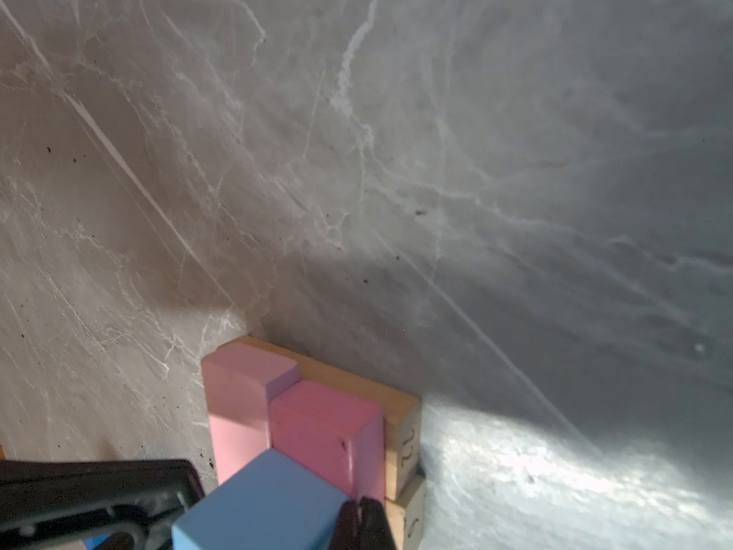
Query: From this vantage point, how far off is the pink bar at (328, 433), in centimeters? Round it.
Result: 10 centimeters
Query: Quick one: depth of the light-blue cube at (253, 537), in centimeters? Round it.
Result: 9 centimeters
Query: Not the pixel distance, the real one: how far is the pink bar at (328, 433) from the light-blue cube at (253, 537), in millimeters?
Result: 26 millimeters
